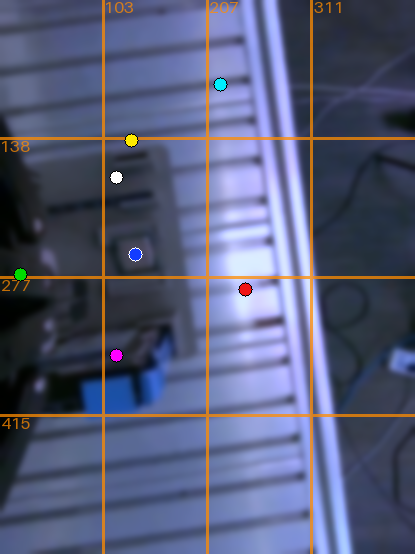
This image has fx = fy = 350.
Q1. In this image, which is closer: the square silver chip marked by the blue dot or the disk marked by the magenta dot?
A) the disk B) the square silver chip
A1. A

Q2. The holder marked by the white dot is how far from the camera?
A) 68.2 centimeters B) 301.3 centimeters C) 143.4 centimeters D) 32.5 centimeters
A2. D

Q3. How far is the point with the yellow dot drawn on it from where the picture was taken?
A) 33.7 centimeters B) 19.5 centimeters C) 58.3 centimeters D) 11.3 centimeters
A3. A

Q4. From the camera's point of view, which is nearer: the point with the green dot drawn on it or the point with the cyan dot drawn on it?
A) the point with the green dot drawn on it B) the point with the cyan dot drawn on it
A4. A

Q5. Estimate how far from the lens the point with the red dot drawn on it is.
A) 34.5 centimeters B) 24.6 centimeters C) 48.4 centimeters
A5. A

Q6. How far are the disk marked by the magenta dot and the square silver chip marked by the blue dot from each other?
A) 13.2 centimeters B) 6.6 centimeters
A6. A

